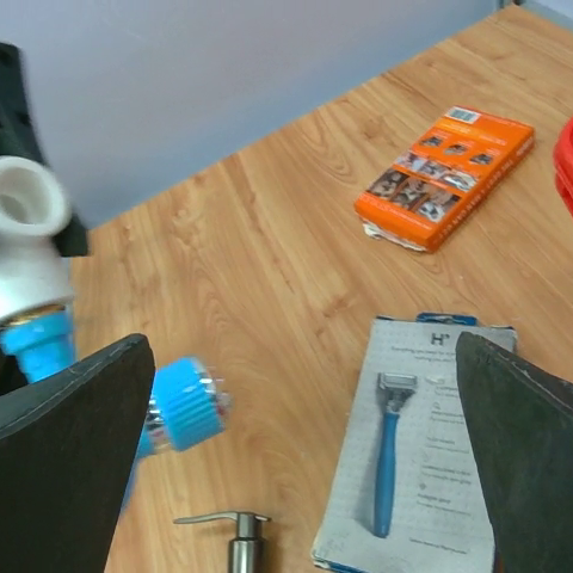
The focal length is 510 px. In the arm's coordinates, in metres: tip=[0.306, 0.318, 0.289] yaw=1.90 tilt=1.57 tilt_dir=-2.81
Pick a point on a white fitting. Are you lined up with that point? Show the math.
White fitting: at (14, 197)
Spot straight below the gripper: (409, 543)
Offset right in the picture ≈ -0.106 m
Offset up in the picture ≈ 0.072 m
Picture right, in the arm's axes = (cos(yaw), sin(yaw)) = (cos(1.90), sin(1.90)) = (-0.323, 0.946)
Picture up, in the arm's axes = (-sin(yaw), cos(yaw)) = (-0.946, -0.323)
Move = offset right · picture right + offset up · picture up = -0.106 · (-0.323, 0.946) + 0.072 · (-0.946, -0.323) = (-0.034, -0.124) m
Goal = tip + move = (0.306, 0.318) + (-0.034, -0.124) = (0.272, 0.194) m
Length of the move = √((-0.034)² + (-0.124)²) = 0.129 m
Lined up (within 0.02 m)? 0.129 ≥ 0.02, so no
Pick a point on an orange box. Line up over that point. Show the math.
Orange box: at (443, 176)
Spot straight below the gripper: (409, 543)
Offset right in the picture ≈ 0.076 m
Offset up in the picture ≈ 0.335 m
Picture right, in the arm's axes = (cos(yaw), sin(yaw)) = (cos(1.90), sin(1.90)) = (-0.323, 0.946)
Picture up, in the arm's axes = (-sin(yaw), cos(yaw)) = (-0.946, -0.323)
Move = offset right · picture right + offset up · picture up = 0.076 · (-0.323, 0.946) + 0.335 · (-0.946, -0.323) = (-0.341, -0.036) m
Goal = tip + move = (0.306, 0.318) + (-0.341, -0.036) = (-0.035, 0.282) m
Length of the move = √((-0.341)² + (-0.036)²) = 0.343 m
Already lined up (within 0.02 m)? 0.343 ≥ 0.02, so no
